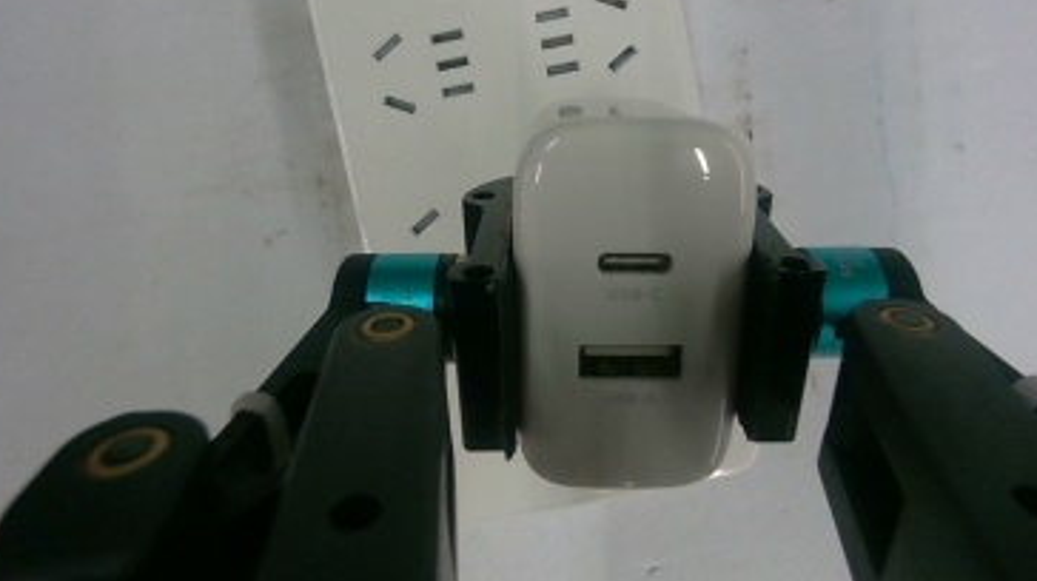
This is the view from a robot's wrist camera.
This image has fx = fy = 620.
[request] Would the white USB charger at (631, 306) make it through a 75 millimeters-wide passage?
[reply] yes
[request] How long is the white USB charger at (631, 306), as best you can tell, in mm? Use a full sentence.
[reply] Physically, the white USB charger at (631, 306) is about 58 millimeters in length.
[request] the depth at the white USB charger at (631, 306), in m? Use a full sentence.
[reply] The white USB charger at (631, 306) is at a depth of 0.09 meters.
